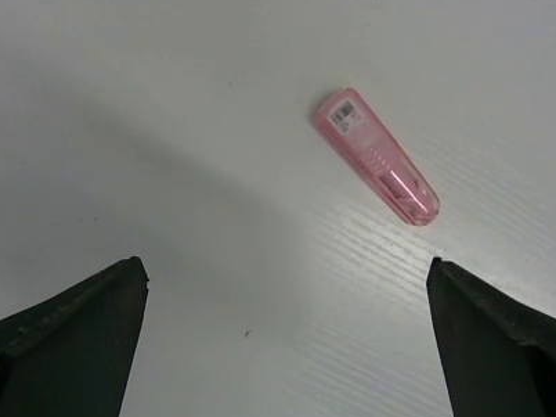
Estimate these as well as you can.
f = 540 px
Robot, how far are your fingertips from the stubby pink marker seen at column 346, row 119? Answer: 15.0 centimetres.
